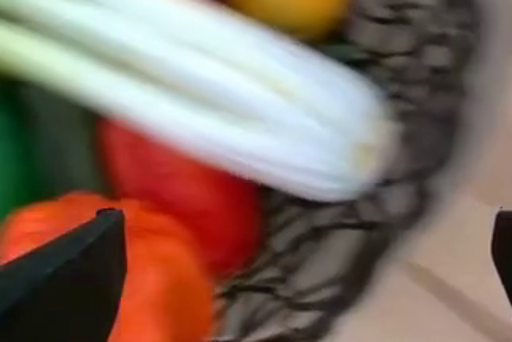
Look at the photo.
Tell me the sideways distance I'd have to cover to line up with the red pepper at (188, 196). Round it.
Left: 2 in
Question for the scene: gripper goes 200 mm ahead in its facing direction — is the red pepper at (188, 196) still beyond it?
No
